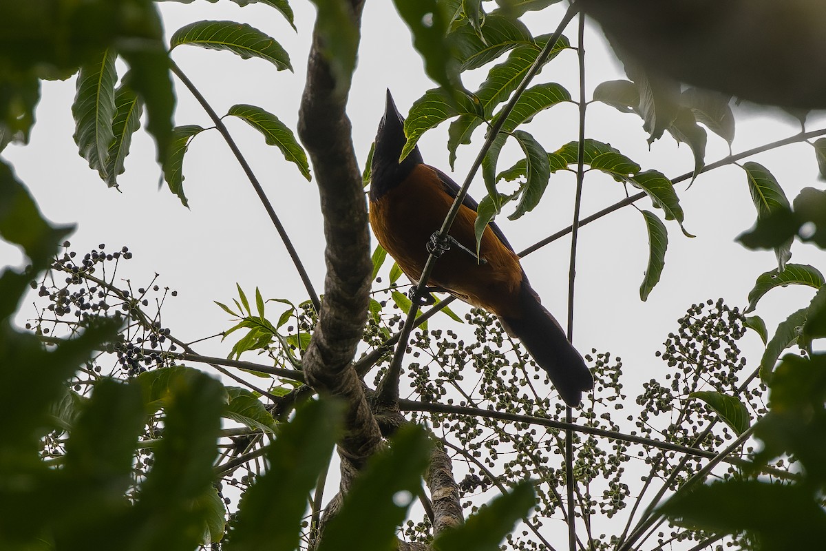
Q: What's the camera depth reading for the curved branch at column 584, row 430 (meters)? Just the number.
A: 0.624
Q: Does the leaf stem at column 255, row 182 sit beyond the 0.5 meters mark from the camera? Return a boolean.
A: True
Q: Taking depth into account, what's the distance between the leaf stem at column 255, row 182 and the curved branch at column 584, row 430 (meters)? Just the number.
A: 0.271
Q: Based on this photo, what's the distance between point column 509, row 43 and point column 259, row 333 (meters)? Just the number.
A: 0.314
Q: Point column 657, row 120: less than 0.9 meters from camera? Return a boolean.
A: True
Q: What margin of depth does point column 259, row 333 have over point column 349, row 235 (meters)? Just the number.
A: 0.206
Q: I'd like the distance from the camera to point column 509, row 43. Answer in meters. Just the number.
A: 0.579
